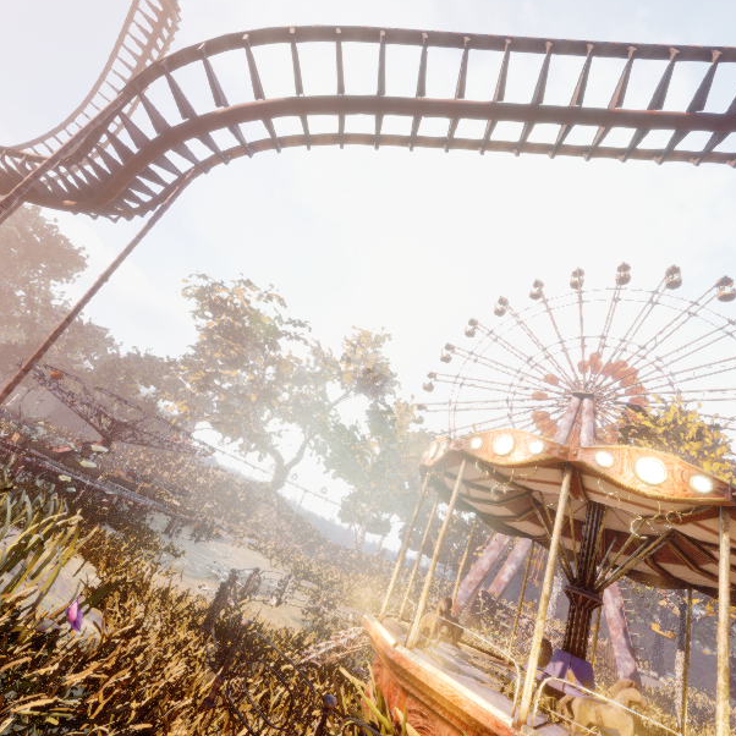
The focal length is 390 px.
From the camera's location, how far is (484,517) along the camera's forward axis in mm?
11921

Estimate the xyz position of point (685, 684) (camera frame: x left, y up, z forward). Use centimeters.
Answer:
(-716, -715, 866)

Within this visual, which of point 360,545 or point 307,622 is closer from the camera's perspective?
point 307,622

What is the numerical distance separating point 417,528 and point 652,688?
125 feet

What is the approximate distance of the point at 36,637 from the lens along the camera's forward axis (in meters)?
3.90

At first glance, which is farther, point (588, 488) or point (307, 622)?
point (307, 622)

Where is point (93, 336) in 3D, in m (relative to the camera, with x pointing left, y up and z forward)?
(51.40, 5.71, 73.77)

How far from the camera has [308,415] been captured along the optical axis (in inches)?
2053

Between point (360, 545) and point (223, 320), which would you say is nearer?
point (223, 320)

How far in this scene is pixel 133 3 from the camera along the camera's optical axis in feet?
71.4

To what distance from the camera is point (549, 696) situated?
276 inches

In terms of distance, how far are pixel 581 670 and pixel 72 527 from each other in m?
9.53

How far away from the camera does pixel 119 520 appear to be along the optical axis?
14.6 meters

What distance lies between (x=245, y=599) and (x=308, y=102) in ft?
39.1

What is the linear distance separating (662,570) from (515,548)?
39404 mm

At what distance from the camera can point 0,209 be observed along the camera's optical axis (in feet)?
25.9

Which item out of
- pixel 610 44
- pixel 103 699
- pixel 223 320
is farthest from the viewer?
pixel 223 320

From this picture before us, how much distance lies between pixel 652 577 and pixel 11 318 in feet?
255

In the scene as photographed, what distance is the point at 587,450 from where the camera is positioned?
5755mm

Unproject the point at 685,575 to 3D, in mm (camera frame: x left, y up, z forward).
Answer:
(-7195, -4711, 8738)

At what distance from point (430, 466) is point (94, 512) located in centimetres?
1283

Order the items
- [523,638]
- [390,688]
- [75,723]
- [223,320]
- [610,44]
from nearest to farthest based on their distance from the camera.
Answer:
[75,723]
[390,688]
[610,44]
[523,638]
[223,320]

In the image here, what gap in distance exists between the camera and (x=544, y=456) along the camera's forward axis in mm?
6025
